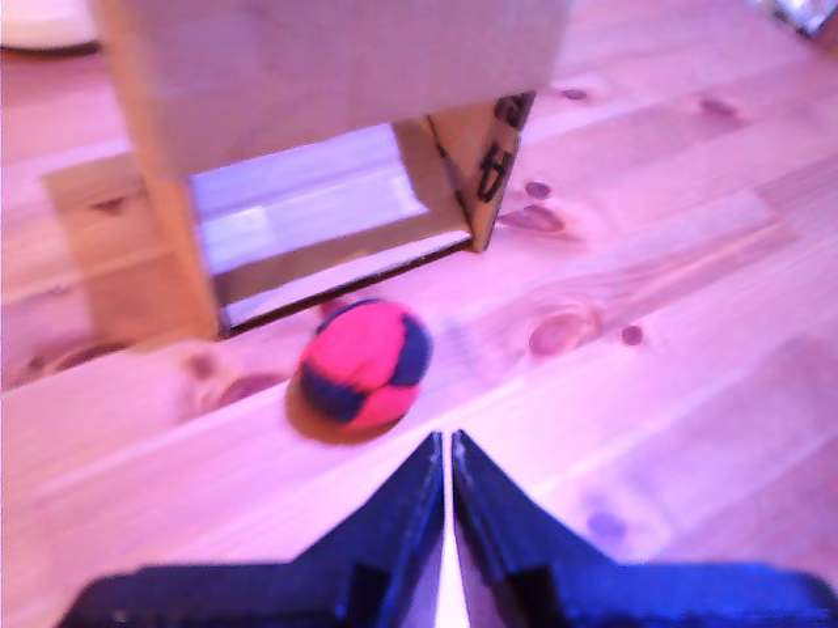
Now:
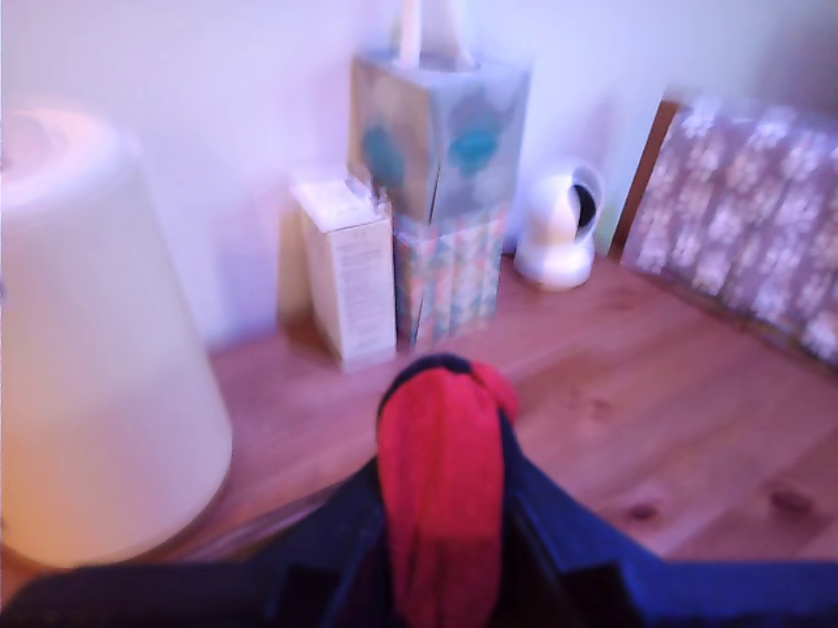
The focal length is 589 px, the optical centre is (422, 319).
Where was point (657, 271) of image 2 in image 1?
out of view
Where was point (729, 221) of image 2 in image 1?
out of view
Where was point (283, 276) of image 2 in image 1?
out of view
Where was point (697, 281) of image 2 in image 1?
out of view
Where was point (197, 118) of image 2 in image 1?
out of view
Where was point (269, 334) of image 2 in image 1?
out of view
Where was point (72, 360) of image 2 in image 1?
out of view
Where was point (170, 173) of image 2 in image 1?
out of view
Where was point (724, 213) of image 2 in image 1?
out of view
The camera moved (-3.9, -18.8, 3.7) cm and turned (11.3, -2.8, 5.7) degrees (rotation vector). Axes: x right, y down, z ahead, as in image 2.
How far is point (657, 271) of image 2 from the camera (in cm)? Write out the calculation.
Match in image 1: out of view, so can't triangulate
Estimated depth ≈ 55.1 cm
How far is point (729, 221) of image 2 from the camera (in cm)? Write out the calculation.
Match in image 1: out of view, so can't triangulate
Estimated depth ≈ 55.7 cm
